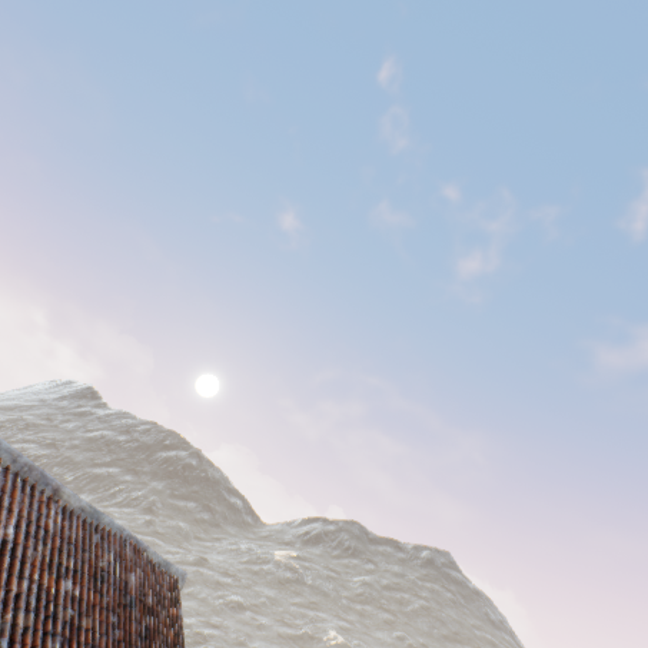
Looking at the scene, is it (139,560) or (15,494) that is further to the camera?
(139,560)

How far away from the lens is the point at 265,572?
72.6 meters

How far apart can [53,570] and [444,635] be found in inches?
3496

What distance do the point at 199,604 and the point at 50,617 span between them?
56189mm

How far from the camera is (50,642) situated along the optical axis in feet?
18.8

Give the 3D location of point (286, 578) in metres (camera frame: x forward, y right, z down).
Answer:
(73.20, -6.51, 42.29)

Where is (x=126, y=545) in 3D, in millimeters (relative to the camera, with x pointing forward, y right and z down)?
(8609, -3957, 4432)

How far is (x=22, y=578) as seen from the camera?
5.64 meters

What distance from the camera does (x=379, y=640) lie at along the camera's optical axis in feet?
212

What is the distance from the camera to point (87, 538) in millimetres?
7519

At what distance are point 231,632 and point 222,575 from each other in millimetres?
18775

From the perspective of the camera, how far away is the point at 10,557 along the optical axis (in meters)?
5.62

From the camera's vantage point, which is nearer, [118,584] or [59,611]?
[59,611]

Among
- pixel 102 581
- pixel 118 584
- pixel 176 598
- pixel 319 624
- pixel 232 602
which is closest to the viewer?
pixel 102 581

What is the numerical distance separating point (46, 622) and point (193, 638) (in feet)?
148

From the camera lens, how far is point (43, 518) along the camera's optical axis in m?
6.56

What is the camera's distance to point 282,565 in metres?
77.5

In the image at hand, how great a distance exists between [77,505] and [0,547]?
197cm

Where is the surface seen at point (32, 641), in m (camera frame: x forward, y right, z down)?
(5.43, -3.77, 4.10)

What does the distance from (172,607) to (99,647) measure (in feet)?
10.8

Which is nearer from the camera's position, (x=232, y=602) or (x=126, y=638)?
(x=126, y=638)

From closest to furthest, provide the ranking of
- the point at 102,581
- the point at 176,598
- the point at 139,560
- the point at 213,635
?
the point at 102,581, the point at 139,560, the point at 176,598, the point at 213,635

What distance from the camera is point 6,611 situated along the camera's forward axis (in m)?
5.19
